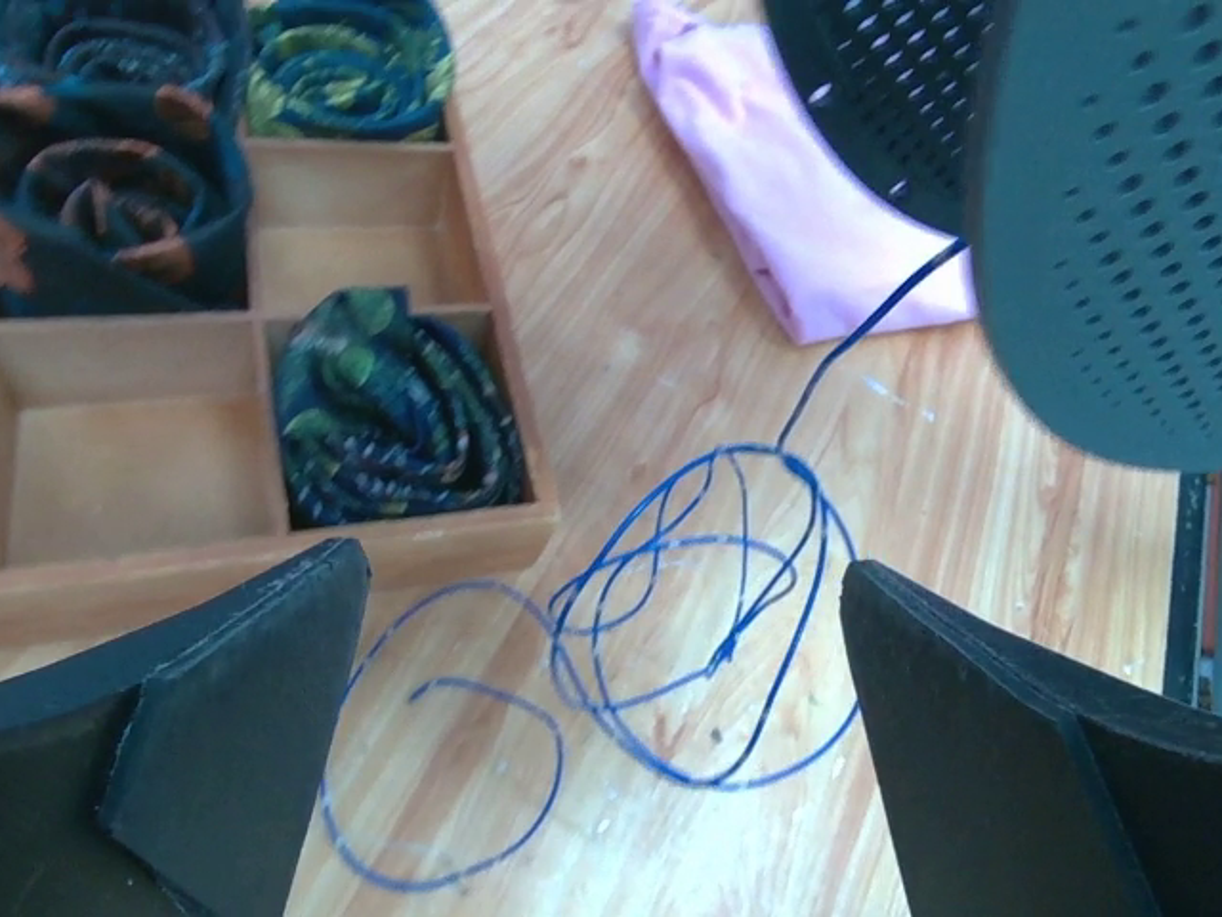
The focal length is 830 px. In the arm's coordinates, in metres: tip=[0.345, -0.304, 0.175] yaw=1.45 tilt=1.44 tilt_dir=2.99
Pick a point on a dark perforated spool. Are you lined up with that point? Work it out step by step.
Dark perforated spool: pixel (1196, 211)
Spot straight below the gripper: (495, 762)
Gap right in the picture: about 0.044 m
Gap up in the picture: about 0.006 m
Picture right, in the arm's axes = (cos(yaw), sin(yaw)) = (cos(1.45), sin(1.45)) = (0.121, 0.993)
Picture up, in the arm's axes = (-sin(yaw), cos(yaw)) = (-0.993, 0.121)
Move = gap right * picture right + gap up * picture up = 0.044 * (0.121, 0.993) + 0.006 * (-0.993, 0.121) = (-0.001, 0.044) m
New position = tip + move = (0.345, -0.304) + (-0.001, 0.044) = (0.344, -0.260) m
Distance to move = sqrt((-0.001)^2 + 0.044^2) = 0.044 m
Lined up (within 0.02 m)? 0.044 >= 0.02, so no
